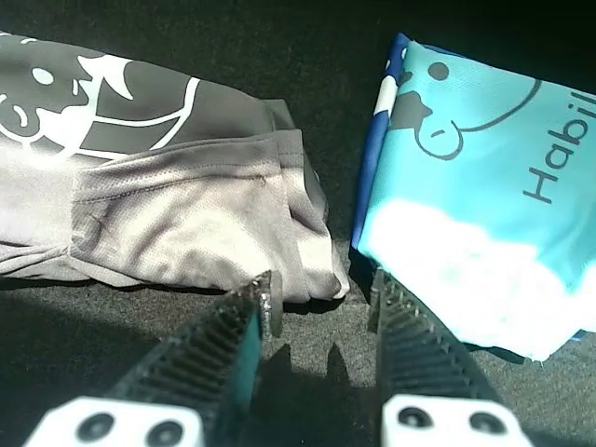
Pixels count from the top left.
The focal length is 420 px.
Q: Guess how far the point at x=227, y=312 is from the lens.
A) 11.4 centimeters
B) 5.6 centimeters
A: A) 11.4 centimeters
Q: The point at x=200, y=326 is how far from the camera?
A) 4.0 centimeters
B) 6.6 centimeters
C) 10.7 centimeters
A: C) 10.7 centimeters
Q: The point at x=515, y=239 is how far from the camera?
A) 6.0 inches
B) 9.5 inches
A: B) 9.5 inches
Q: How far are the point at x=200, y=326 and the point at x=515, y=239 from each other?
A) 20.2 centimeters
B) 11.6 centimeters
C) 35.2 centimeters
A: A) 20.2 centimeters
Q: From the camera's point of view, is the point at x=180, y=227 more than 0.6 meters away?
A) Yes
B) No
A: B) No
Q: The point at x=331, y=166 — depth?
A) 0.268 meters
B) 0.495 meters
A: A) 0.268 meters
